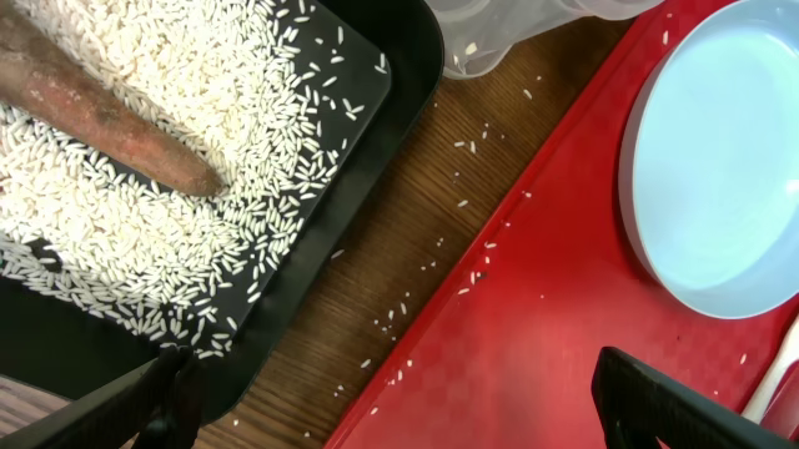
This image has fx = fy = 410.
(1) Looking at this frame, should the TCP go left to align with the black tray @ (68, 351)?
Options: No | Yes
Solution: Yes
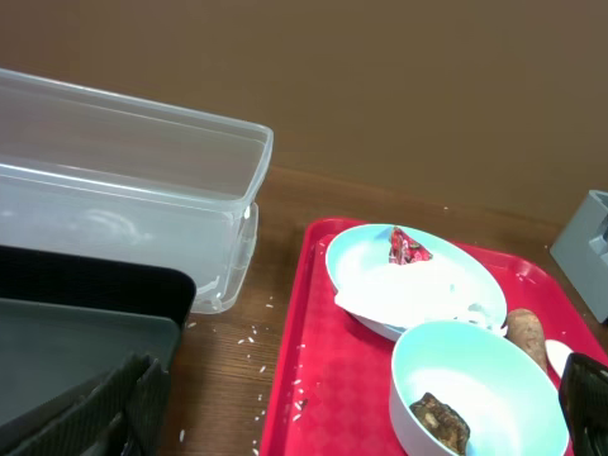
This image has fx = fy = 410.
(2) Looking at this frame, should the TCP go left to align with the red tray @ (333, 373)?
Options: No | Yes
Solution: Yes
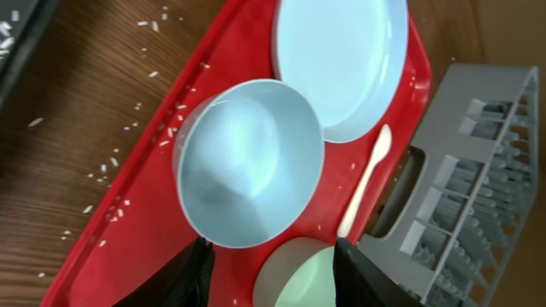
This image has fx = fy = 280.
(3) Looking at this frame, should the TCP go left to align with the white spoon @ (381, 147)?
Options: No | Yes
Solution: No
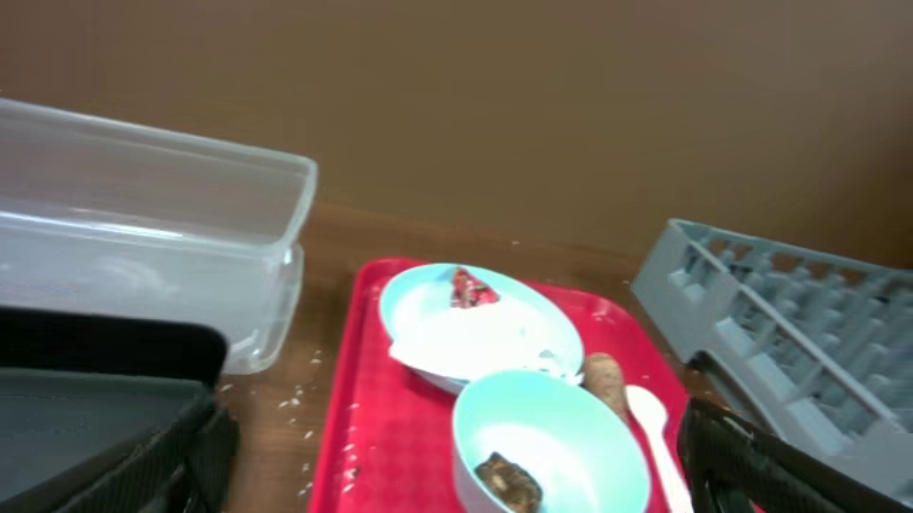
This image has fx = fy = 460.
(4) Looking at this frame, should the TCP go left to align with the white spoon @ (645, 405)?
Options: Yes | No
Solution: No
